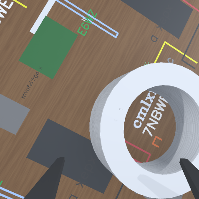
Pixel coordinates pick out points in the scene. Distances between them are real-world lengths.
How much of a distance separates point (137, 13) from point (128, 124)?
120 millimetres

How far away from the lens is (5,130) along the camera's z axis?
0.216 meters

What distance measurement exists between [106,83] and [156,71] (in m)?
0.058

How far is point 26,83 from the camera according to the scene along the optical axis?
8.75 inches

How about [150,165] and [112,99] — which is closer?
[112,99]

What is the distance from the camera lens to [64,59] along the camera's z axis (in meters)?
0.231

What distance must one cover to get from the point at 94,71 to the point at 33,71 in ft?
0.190

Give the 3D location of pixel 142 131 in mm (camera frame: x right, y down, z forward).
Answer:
(45, 33, 245)

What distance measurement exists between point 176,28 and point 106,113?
0.462 feet

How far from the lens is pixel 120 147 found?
18.9 cm

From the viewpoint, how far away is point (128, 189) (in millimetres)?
239

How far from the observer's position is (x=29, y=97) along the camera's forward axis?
0.729 feet

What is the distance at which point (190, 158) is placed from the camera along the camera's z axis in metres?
0.208

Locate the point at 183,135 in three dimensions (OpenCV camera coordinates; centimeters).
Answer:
(8.6, 3.7, 23.8)

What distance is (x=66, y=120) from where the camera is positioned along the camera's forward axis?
0.229m

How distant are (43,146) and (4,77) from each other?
73 mm

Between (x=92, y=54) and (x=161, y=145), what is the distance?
0.121m

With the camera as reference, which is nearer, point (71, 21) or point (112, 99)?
point (112, 99)

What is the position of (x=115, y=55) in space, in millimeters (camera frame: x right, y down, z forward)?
(16, -45, 243)

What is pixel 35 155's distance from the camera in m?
0.221
